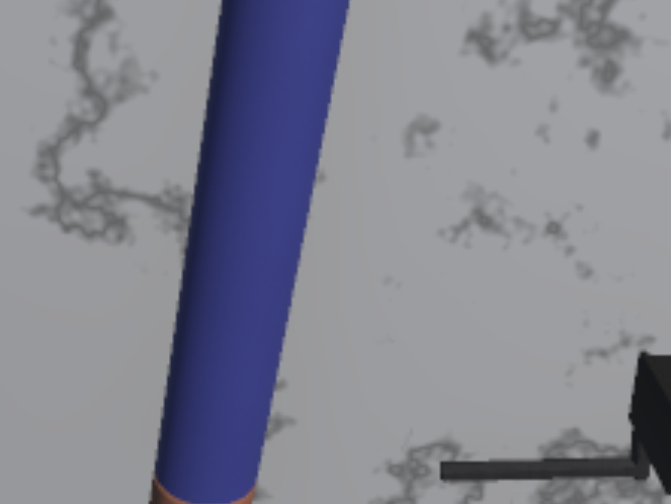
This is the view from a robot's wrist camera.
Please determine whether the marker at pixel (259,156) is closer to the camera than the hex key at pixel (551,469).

Yep.

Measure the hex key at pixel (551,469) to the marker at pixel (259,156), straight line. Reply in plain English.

Taking depth into account, the hex key at pixel (551,469) and the marker at pixel (259,156) are 77 mm apart.

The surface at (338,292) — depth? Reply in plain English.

The distance from the camera to the surface at (338,292) comes out to 145 mm.

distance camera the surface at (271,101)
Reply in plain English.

Measured from the camera, the surface at (271,101) is 115 mm away.

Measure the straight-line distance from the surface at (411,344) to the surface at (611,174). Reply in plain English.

The distance of the surface at (411,344) from the surface at (611,174) is about 42 mm.

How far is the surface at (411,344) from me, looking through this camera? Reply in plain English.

The surface at (411,344) sits 148 mm from the camera.

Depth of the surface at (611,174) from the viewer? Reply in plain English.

Along the camera's viewing axis, the surface at (611,174) is 135 mm out.

